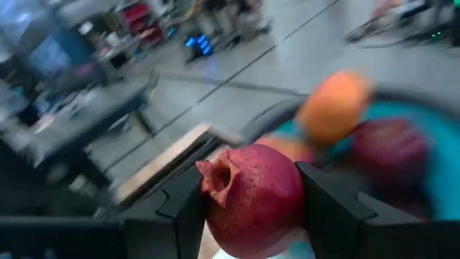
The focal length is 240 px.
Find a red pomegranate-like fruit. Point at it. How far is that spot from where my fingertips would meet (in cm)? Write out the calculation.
Where the fingertips would meet: pixel (253, 171), depth ≈ 10.9 cm
Red pomegranate-like fruit: pixel (253, 199), depth ≈ 8.1 cm
Forward = object depth - fingertip depth = 8.1 - 10.9 = -2.8 cm
Right of the fingertips ≈ -0.3 cm
Down from the fingertips ≈ 0.5 cm
Straight-line distance = √(forward² + right² + down²) = √((-2.8)² + (-0.3)² + 0.5²) = 2.9 cm
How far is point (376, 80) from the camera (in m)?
2.07
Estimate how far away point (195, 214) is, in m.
0.08
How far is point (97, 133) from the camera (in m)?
0.84
